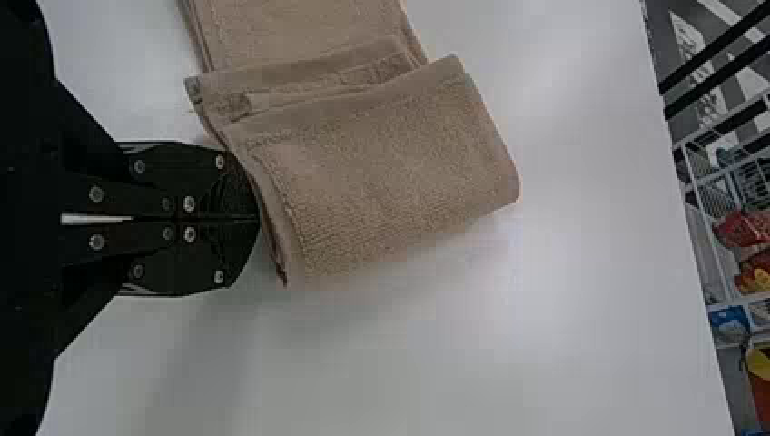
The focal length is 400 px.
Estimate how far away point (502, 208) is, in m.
0.31
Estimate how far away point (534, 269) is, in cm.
29.5
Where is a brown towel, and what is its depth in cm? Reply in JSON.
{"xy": [249, 31], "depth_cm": 28.1}
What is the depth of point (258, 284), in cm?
21.2
